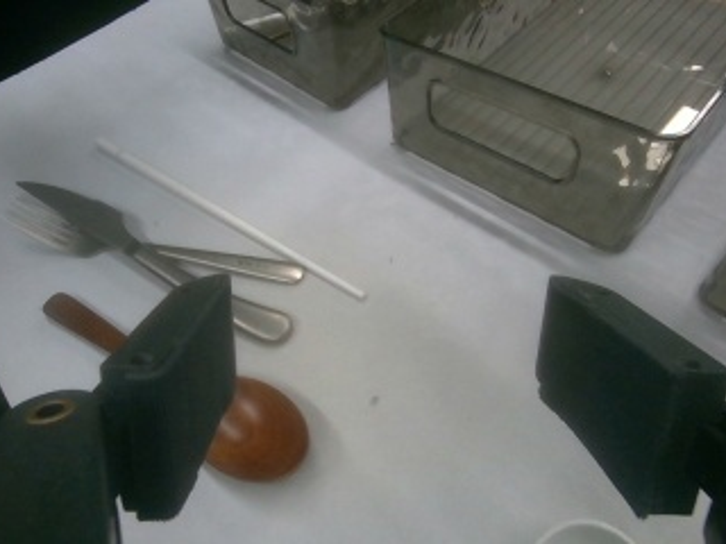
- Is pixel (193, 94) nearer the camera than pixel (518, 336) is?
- No
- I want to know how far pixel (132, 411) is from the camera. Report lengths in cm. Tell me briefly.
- 6.4 centimetres or so.
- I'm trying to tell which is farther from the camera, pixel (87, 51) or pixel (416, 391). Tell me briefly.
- Pixel (87, 51) is farther.
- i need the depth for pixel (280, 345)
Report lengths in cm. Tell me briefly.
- The camera is 24.5 centimetres from pixel (280, 345).
